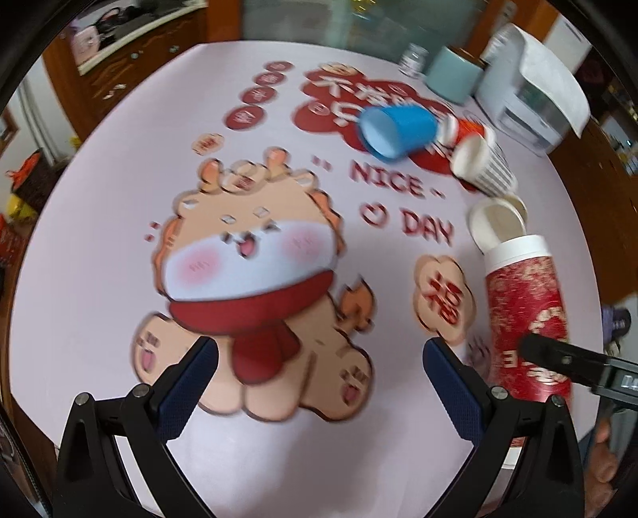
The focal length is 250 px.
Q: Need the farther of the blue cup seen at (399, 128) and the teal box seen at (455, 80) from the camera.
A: teal box
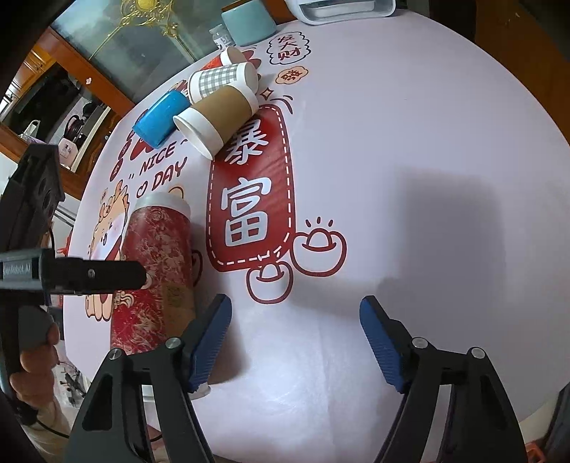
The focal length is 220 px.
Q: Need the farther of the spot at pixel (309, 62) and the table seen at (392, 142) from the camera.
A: spot at pixel (309, 62)
